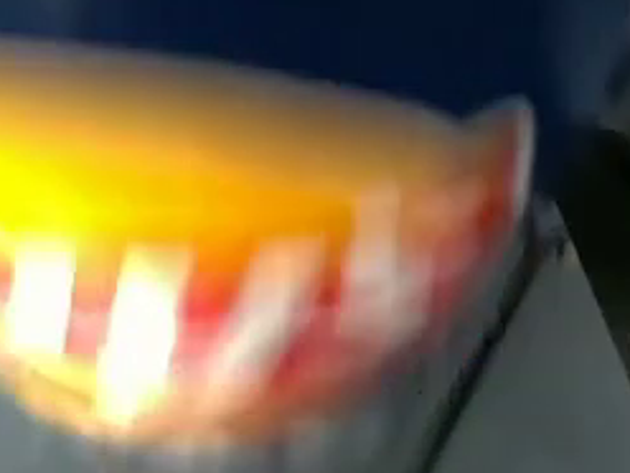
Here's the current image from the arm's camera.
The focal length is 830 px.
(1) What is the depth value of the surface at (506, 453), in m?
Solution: Relative to the camera, the surface at (506, 453) sits at a depth of 0.211 metres.
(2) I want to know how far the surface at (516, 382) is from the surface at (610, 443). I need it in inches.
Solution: The Euclidean distance from the surface at (516, 382) to the surface at (610, 443) measures 0.9 inches.
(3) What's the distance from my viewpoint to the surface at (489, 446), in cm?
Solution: In this image, the depth of the surface at (489, 446) is roughly 21.2 centimetres.
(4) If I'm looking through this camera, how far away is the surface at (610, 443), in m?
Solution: The camera is separated from the surface at (610, 443) by 0.215 metres.
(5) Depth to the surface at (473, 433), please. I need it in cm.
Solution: Relative to the camera, the surface at (473, 433) sits at a depth of 21.3 centimetres.
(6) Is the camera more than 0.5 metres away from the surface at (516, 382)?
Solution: no
